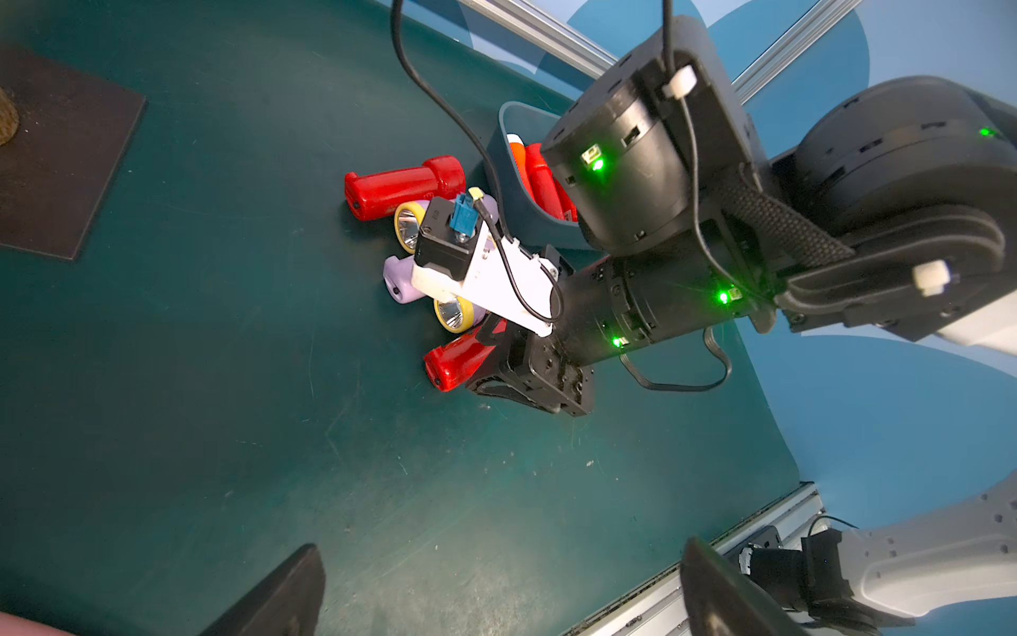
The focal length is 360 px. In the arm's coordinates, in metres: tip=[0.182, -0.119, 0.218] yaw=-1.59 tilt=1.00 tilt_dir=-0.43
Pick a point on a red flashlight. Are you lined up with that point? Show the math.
Red flashlight: pixel (456, 363)
Where the gripper would land, going straight down: (352, 513)
Error right in the image ≈ 0.060 m
Error up in the image ≈ 0.108 m
Image right, in the arm's axes = (cos(yaw), sin(yaw)) = (cos(-1.59), sin(-1.59)) = (-0.019, -1.000)
Image up, in the arm's axes = (-sin(yaw), cos(yaw)) = (1.000, -0.019)
Move = error right · image right + error up · image up = 0.060 · (-0.019, -1.000) + 0.108 · (1.000, -0.019) = (0.107, -0.062) m
New position = tip + move = (0.182, -0.119) + (0.107, -0.062) = (0.289, -0.181) m
Distance to move = √(0.107² + (-0.062)²) = 0.124 m
Lined up (within 0.02 m)? 0.124 ≥ 0.02, so no
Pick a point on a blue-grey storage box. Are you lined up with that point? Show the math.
Blue-grey storage box: pixel (508, 164)
Where the gripper would land, going straight down: (352, 513)
Error right in the image ≈ 0.105 m
Error up in the image ≈ 0.335 m
Image right, in the arm's axes = (cos(yaw), sin(yaw)) = (cos(-1.59), sin(-1.59)) = (-0.019, -1.000)
Image up, in the arm's axes = (-sin(yaw), cos(yaw)) = (1.000, -0.019)
Move = error right · image right + error up · image up = 0.105 · (-0.019, -1.000) + 0.335 · (1.000, -0.019) = (0.333, -0.111) m
New position = tip + move = (0.182, -0.119) + (0.333, -0.111) = (0.515, -0.230) m
Distance to move = √(0.333² + (-0.111)²) = 0.351 m
Lined up (within 0.02 m)? 0.351 ≥ 0.02, so no
